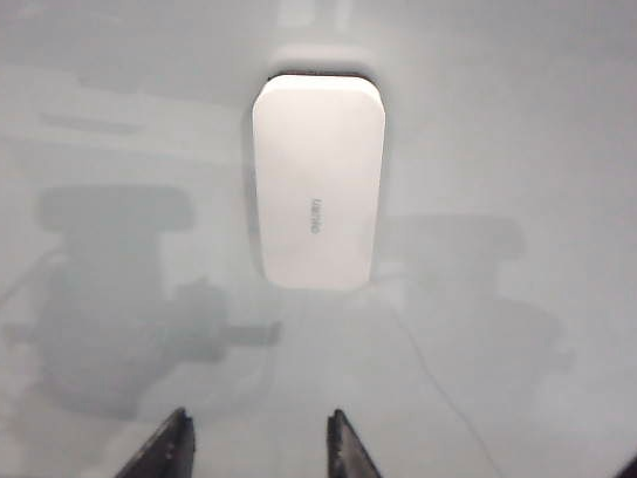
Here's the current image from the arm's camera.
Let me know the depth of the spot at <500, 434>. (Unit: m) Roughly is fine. 0.41 metres
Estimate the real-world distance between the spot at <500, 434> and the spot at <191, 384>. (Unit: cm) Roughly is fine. 23 centimetres
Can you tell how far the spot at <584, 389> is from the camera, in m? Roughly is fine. 0.38 metres
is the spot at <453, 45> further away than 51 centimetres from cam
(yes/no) no
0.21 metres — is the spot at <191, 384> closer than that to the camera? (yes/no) no
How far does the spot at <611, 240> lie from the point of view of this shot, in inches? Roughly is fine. 12 inches
